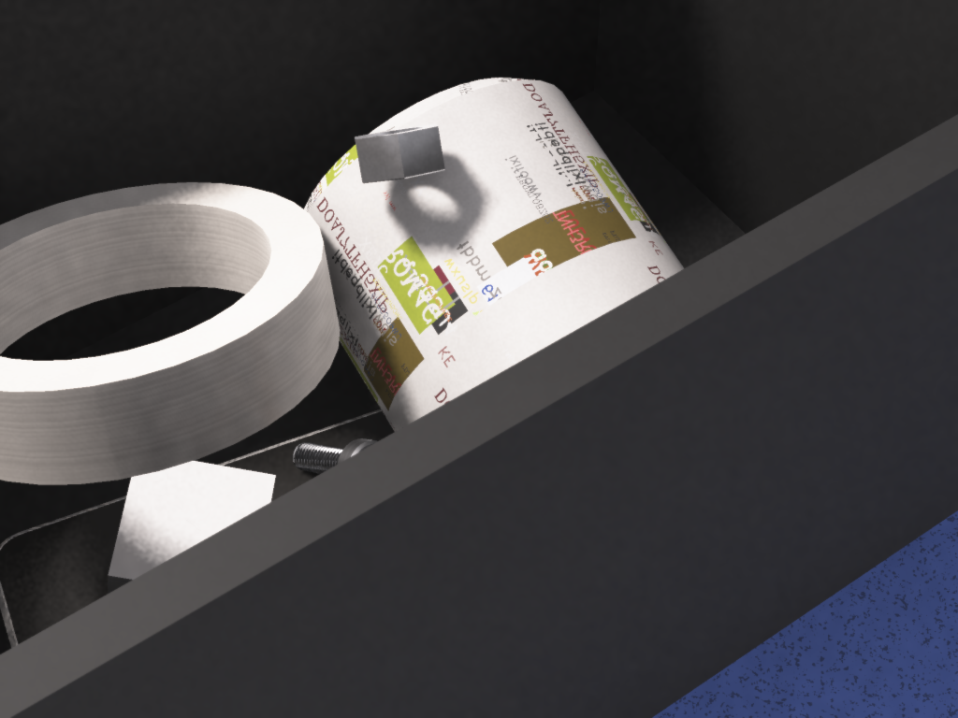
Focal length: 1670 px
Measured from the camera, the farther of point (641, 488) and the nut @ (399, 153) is the nut @ (399, 153).
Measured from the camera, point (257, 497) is 41.5 cm away.
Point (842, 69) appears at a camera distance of 44.5 cm.
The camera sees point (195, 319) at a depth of 50.5 cm.
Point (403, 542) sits 28.3 cm from the camera.
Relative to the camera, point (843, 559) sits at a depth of 43.5 cm.
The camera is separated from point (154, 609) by 25.7 cm.
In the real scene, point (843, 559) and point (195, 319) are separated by 20.4 cm, point to point.
